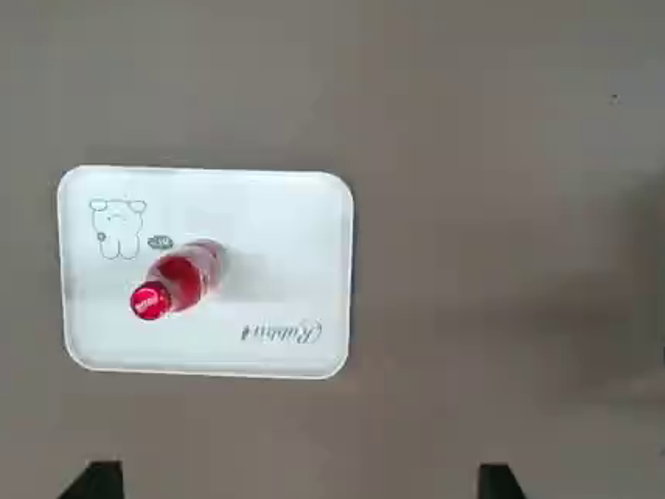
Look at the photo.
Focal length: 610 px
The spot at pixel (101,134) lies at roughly 63 cm from the camera.
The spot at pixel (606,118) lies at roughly 61 cm from the camera.
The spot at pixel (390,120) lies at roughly 62 cm from the camera.
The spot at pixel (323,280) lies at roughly 64 cm from the camera.
